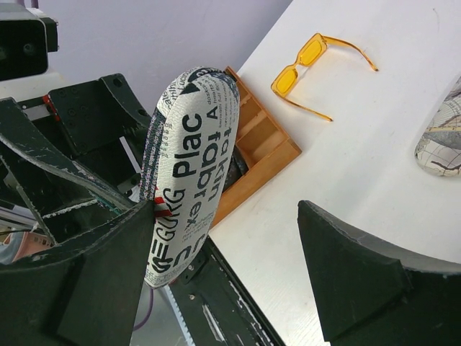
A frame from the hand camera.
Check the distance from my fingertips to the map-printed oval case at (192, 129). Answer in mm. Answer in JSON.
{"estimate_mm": 47}
